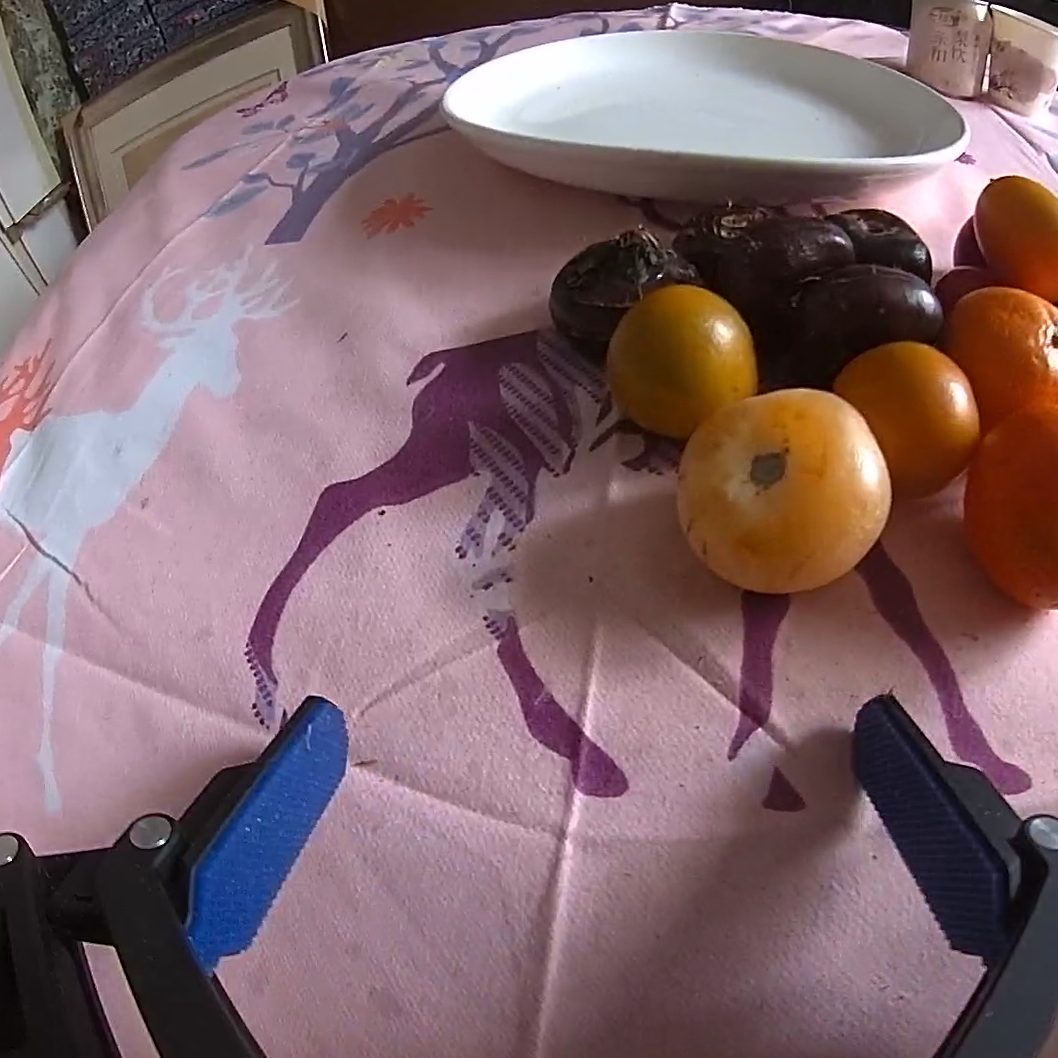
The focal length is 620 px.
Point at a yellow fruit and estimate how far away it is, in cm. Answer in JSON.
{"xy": [680, 359], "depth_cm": 13.1}
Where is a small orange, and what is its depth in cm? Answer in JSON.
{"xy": [913, 395], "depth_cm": 11.8}
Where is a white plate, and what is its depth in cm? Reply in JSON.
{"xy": [646, 115], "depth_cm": 26.6}
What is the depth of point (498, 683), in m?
0.123
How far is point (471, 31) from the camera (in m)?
0.441
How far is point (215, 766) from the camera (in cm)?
11.4
